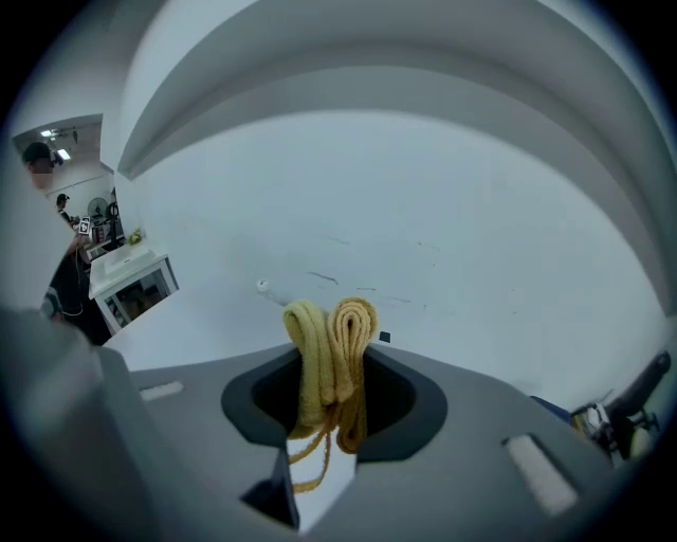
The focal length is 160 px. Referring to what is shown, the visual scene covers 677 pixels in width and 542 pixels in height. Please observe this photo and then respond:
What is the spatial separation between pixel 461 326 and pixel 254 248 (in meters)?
0.560

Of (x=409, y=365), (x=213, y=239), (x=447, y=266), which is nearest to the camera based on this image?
(x=409, y=365)

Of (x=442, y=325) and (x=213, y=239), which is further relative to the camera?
(x=213, y=239)

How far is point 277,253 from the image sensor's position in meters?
0.391

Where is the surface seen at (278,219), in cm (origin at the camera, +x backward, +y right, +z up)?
(-34.9, -13.7, 10.9)

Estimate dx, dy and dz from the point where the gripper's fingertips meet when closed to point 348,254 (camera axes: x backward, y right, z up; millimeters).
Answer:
(-219, 29, 78)

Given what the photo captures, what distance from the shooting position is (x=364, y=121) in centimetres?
21.1

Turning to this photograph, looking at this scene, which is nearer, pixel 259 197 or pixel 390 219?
pixel 390 219

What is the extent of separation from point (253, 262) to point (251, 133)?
0.337m

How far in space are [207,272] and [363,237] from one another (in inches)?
27.06

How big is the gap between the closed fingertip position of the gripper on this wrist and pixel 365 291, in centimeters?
24.9

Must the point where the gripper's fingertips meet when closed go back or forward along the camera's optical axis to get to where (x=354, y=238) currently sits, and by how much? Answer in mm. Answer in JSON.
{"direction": "forward", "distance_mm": 200}

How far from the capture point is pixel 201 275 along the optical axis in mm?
632

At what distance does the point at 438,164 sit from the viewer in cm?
20.4

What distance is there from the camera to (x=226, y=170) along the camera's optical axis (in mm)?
341

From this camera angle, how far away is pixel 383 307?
34.7 centimetres

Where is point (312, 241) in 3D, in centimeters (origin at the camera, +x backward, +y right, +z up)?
(-34.2, -5.5, 5.4)

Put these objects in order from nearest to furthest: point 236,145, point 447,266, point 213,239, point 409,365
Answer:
point 409,365, point 447,266, point 236,145, point 213,239

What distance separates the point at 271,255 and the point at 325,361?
1.217 feet

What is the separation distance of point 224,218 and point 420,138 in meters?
0.526

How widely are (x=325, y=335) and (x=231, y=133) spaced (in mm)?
506

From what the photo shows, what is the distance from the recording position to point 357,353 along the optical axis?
0.286ft

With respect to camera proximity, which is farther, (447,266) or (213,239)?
(213,239)

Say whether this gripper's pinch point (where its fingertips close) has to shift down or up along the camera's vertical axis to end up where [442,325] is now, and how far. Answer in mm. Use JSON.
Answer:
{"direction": "down", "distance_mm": 80}

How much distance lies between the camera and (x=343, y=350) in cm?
8.3

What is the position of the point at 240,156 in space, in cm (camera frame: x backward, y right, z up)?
(-31.0, -23.9, 27.2)

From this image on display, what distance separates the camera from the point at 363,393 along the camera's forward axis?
0.086 m
